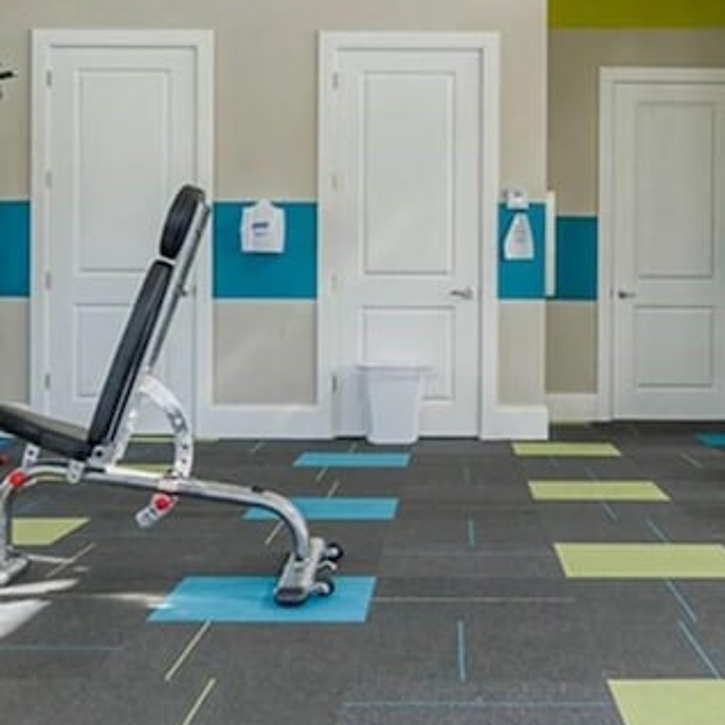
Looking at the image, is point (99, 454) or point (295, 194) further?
point (295, 194)

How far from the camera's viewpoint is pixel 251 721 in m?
2.65

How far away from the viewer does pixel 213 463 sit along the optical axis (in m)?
6.53

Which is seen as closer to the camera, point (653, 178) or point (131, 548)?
point (131, 548)

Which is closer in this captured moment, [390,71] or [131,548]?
[131,548]

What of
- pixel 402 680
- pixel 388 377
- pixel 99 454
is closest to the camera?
pixel 402 680

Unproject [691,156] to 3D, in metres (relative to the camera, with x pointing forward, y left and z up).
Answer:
(8.24, -2.35, 1.47)

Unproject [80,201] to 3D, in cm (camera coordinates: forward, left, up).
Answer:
(745, 173, 100)

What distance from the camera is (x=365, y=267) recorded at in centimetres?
736

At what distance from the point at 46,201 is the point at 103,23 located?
3.77 feet

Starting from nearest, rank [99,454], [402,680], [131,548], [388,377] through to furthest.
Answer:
[402,680] < [99,454] < [131,548] < [388,377]

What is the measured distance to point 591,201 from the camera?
833 cm

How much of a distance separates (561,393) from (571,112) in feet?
6.61

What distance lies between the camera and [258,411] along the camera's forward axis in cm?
743

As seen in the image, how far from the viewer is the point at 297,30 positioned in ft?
23.8

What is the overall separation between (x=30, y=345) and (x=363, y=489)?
9.35 feet

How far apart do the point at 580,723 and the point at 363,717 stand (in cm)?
47

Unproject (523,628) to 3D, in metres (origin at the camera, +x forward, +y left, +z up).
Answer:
(3.29, -0.45, -0.73)

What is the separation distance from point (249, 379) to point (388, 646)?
4.42 meters

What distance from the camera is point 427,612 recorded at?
346cm

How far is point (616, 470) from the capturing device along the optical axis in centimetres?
610

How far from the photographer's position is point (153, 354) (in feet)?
11.5

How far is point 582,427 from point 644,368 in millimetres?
748
